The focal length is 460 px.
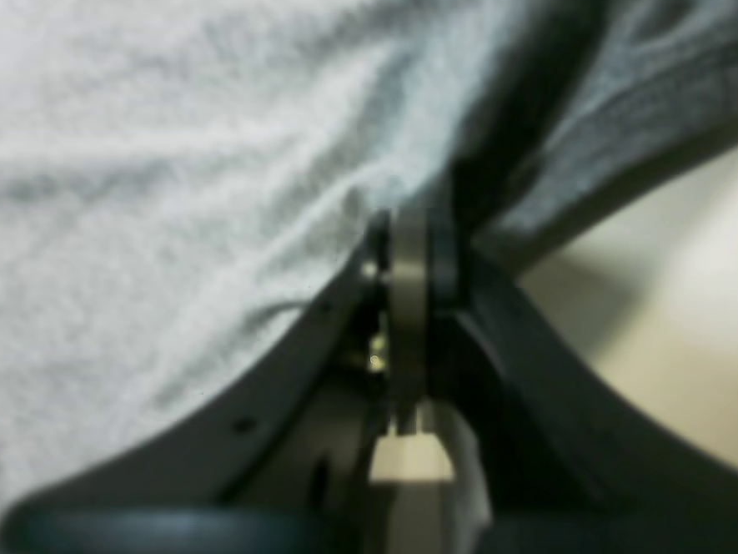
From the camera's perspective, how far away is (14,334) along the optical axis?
0.663ft

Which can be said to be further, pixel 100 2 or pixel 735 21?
pixel 100 2

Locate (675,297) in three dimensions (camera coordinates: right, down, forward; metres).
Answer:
(0.075, 0.005, 0.105)

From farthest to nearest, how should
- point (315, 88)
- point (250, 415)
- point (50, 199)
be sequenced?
point (50, 199) → point (315, 88) → point (250, 415)

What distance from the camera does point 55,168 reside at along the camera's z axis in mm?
193

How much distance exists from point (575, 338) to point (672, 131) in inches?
2.14

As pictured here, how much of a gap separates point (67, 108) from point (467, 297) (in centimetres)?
18.7

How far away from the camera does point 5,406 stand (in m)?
0.204

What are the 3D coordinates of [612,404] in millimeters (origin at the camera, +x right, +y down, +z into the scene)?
(33, 17, 59)

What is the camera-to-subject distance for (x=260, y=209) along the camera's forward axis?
148mm

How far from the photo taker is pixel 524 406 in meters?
0.061

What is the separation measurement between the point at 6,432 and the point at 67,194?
102 millimetres

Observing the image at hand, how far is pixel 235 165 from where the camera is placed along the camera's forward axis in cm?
15.5

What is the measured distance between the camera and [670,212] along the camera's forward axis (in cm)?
10.4

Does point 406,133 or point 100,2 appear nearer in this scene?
point 406,133

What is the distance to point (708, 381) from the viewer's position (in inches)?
4.00

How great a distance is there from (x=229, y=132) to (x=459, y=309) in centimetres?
11.1

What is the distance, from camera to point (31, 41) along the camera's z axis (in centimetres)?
20.2

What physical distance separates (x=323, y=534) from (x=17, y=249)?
0.217 meters

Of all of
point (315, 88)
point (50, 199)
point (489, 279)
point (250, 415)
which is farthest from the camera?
point (50, 199)

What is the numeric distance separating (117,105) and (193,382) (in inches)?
4.23

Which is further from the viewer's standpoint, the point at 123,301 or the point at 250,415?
the point at 123,301

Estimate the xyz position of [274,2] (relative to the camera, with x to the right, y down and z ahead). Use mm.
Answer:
(-30, -90, 152)
